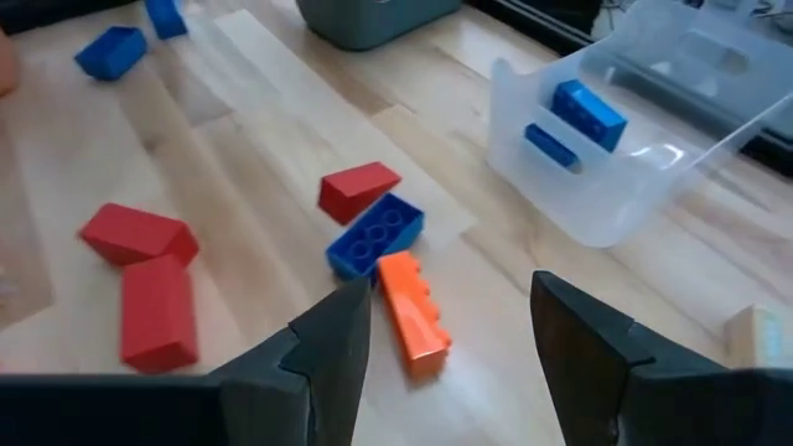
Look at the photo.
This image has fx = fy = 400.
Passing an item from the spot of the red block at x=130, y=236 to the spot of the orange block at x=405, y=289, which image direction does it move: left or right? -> Right
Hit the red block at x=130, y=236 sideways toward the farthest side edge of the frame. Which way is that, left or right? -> Right
